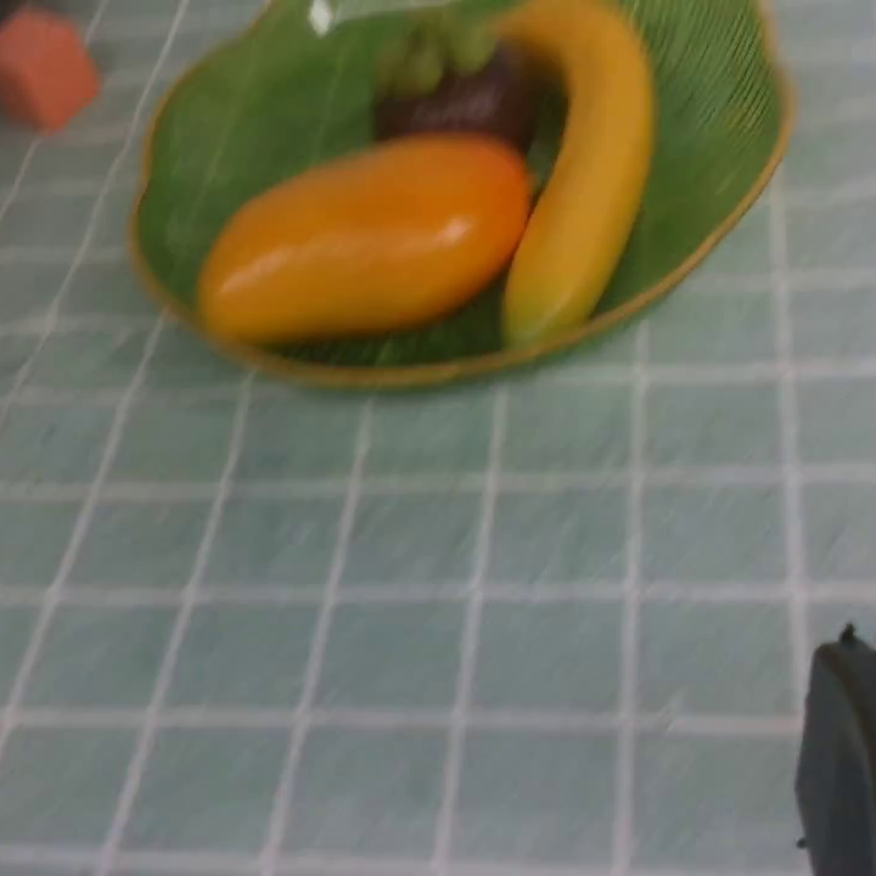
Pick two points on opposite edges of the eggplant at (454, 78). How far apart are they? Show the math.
Real size ≈ 6.3 cm
Opposite edges: (377, 71), (537, 86)
Apparent size = √((537 − 377)² + (86 − 71)²) = 161 px
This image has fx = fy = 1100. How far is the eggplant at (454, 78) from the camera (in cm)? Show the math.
Depth = focal length × real size ÷ apparent size = 1100 × 6.3 ÷ 161 = 43.0 cm
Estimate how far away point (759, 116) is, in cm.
39.0
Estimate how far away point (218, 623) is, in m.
0.356
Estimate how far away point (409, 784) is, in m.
0.312
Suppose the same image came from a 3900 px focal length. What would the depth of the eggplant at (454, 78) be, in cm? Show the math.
Depth = focal length × real size ÷ apparent size = 3900 × 6.3 ÷ 161 = 152.6 cm
